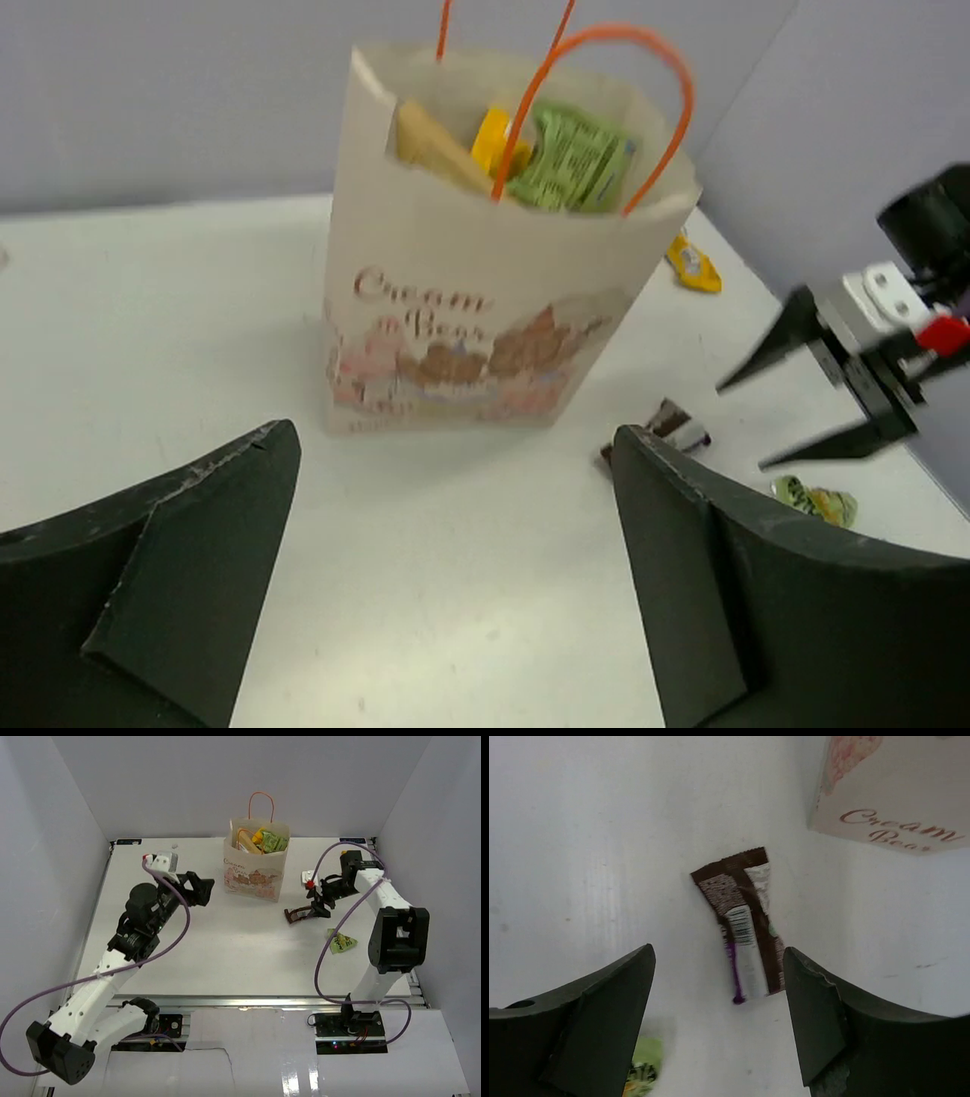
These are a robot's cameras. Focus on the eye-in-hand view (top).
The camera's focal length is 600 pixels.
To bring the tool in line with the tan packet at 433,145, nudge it left.
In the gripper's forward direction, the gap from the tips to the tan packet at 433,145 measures 26.1 centimetres.
